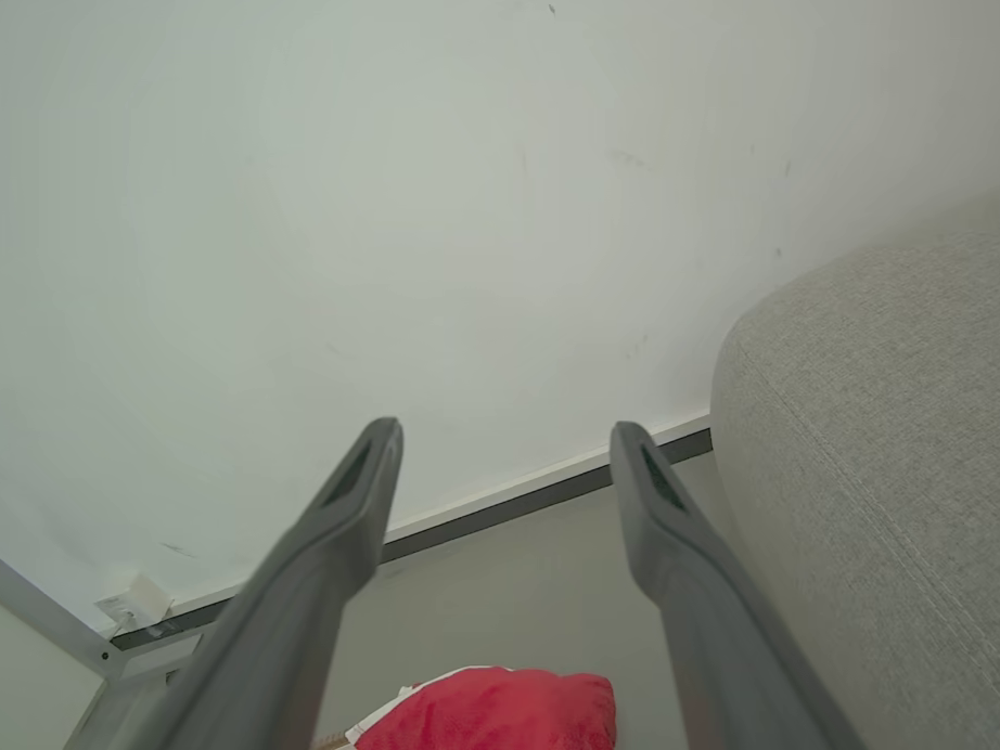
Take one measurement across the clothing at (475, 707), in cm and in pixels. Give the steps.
Real size: about 21.3 cm
Edge pixels: (383, 707), (615, 707)
Size in the image = 615 - 383 = 232 px
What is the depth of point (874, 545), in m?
0.247
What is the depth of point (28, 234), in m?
0.626
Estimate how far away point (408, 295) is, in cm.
66.5
